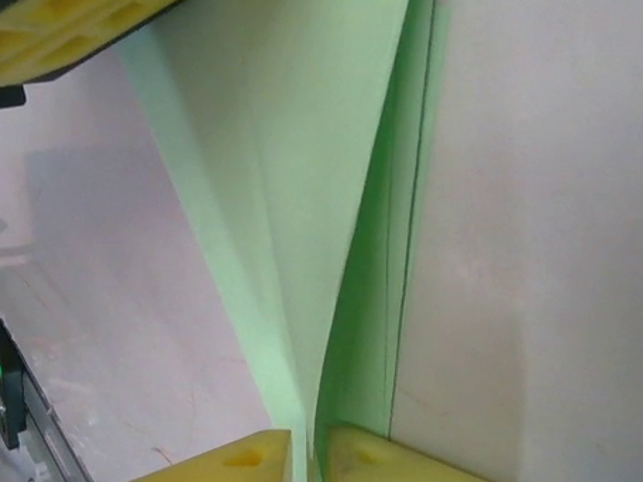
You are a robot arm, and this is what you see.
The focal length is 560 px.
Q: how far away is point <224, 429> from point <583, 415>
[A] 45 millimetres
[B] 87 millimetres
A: B
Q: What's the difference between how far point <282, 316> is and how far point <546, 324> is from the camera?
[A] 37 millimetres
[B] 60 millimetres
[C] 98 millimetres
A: A
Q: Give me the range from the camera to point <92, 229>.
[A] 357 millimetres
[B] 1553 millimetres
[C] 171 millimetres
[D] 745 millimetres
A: C
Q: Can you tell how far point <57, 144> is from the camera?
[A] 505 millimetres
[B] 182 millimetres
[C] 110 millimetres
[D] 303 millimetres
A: B
